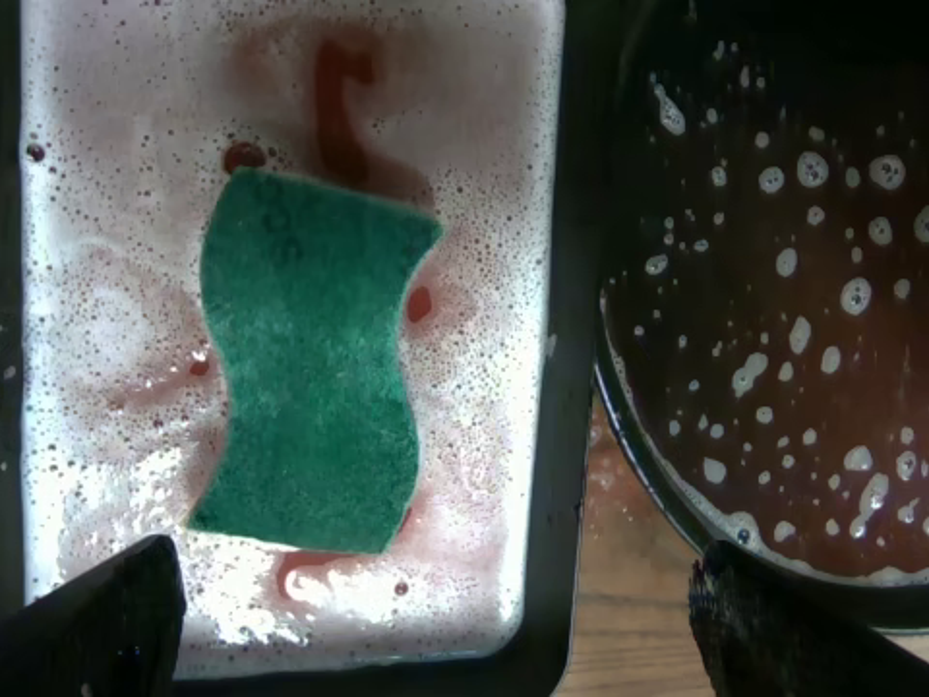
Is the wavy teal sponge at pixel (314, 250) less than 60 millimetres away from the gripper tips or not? No.
